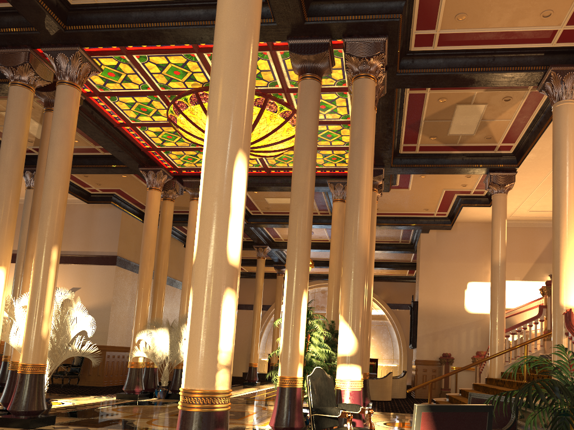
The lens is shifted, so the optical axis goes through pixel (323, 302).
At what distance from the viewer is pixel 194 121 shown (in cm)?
980

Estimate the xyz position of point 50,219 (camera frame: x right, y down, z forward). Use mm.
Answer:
(-4244, -1269, 7482)

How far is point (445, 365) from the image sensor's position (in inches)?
653

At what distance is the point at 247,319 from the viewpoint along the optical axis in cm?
2948

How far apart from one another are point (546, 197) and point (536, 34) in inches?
317

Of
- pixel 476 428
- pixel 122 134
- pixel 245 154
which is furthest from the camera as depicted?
pixel 122 134

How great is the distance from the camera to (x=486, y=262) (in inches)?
680

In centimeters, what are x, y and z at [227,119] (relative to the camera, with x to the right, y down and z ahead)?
(-75, -135, 362)

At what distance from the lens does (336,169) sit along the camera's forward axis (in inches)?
503

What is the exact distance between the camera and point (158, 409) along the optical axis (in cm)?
1011

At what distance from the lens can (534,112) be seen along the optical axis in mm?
9599

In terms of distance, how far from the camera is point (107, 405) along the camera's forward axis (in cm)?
1042

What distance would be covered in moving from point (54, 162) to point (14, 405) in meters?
3.72

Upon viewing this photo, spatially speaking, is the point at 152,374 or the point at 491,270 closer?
the point at 491,270

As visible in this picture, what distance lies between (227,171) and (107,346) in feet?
46.4

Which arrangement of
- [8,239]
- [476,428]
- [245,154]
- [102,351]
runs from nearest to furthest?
[476,428] < [245,154] < [8,239] < [102,351]

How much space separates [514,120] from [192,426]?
30.5 feet

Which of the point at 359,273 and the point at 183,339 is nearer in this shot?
the point at 359,273

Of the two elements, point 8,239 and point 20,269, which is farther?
point 20,269

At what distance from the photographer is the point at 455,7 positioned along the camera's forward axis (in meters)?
6.89

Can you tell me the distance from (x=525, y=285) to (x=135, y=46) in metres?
13.9

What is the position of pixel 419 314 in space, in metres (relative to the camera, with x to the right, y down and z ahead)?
(3.33, 0.47, 17.30)

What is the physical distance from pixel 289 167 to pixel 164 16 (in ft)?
19.5
